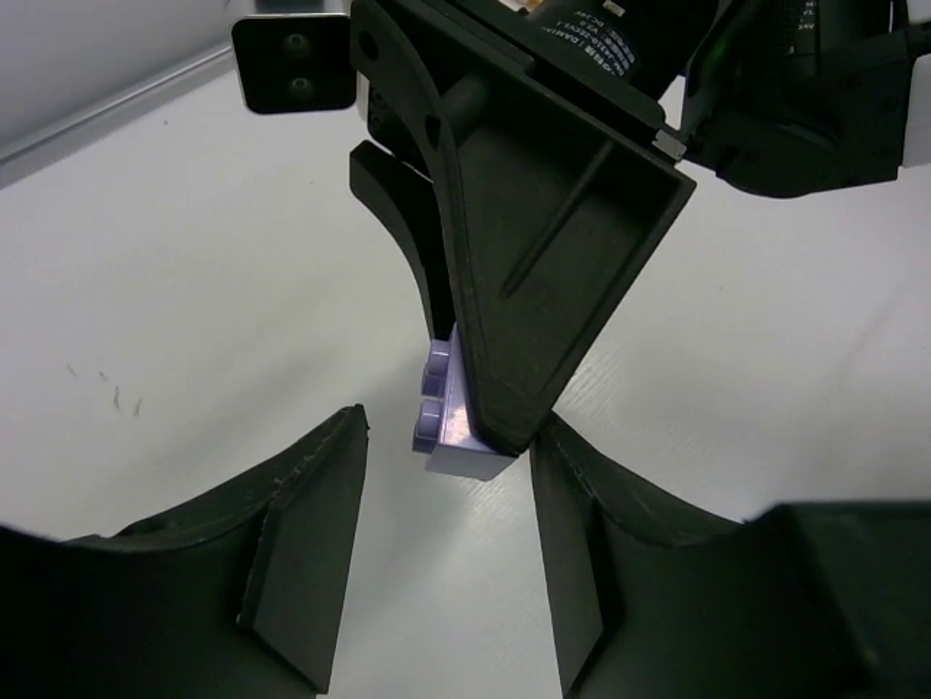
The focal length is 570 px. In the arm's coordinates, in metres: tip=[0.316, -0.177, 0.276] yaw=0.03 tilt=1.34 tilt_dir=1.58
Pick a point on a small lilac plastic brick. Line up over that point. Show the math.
Small lilac plastic brick: at (444, 436)
Spot straight below the gripper: (445, 421)
Error right in the picture: about -0.001 m
Error up in the picture: about -0.011 m
Picture right, in the arm's axes = (cos(yaw), sin(yaw)) = (cos(0.03), sin(0.03)) = (1.000, 0.030)
Picture up, in the arm's axes = (-sin(yaw), cos(yaw)) = (-0.030, 1.000)
Move = error right * picture right + error up * picture up = -0.001 * (1.000, 0.030) + (-0.011) * (-0.030, 1.000) = (-0.001, -0.011) m
Goal = tip + move = (0.316, -0.177) + (-0.001, -0.011) = (0.315, -0.188) m
Length of the move = sqrt((-0.001)^2 + (-0.011)^2) = 0.011 m
Lined up before the move (within 0.02 m)? 0.011 < 0.02, so yes
